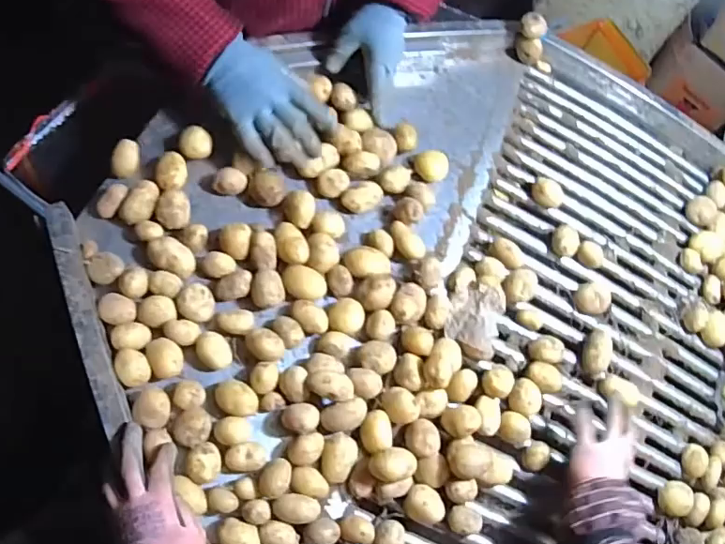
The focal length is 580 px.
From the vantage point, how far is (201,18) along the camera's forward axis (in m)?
0.595

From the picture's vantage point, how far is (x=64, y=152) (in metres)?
0.788

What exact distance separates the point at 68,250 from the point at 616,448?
0.646 metres

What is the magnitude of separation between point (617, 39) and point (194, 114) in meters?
1.119

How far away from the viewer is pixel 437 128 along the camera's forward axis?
801 mm

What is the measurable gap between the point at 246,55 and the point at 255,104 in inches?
2.53

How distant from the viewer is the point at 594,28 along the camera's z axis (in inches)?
51.06

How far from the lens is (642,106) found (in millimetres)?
862

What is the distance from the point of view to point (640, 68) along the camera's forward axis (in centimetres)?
125.1

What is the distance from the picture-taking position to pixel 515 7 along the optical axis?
4.013 ft

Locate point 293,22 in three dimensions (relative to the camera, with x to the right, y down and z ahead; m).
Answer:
(-0.081, -0.331, 0.713)

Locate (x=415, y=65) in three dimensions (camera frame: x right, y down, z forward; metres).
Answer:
(0.086, -0.304, 0.820)

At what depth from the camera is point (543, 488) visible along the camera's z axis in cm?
63.3

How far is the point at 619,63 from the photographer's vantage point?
4.154 ft

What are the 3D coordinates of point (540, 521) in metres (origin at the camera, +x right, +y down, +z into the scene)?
(0.224, 0.293, 0.625)
